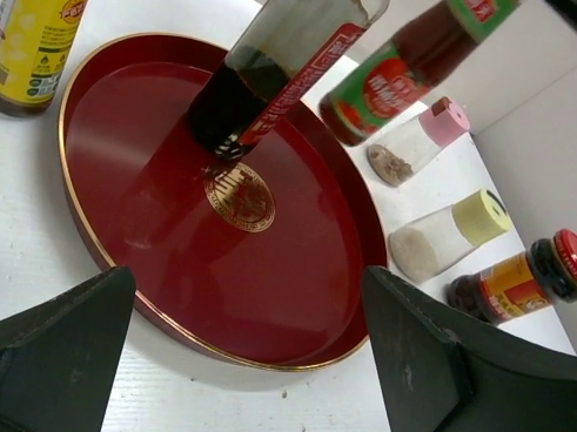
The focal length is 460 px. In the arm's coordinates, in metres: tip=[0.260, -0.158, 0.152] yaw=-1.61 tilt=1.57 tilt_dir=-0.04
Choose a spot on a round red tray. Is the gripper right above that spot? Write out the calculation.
Round red tray: at (128, 149)
Going straight down, the gripper lands at: (89, 395)
Error right in the image: about -0.017 m, ignoring height (the point only appears right of the landing spot because of the viewpoint)
Error up in the image: about 0.170 m
Image right, in the arm's axes = (cos(yaw), sin(yaw)) = (cos(-1.61), sin(-1.61)) = (-0.039, -0.999)
Image up, in the arm's axes = (-sin(yaw), cos(yaw)) = (0.999, -0.039)
Move = error right * image right + error up * image up = -0.017 * (-0.039, -0.999) + 0.170 * (0.999, -0.039) = (0.170, 0.010) m
New position = tip + move = (0.260, -0.158) + (0.170, 0.010) = (0.430, -0.148) m
Length of the move = sqrt(0.170^2 + 0.010^2) = 0.170 m
Lined up (within 0.02 m)? 0.170 >= 0.02, so no
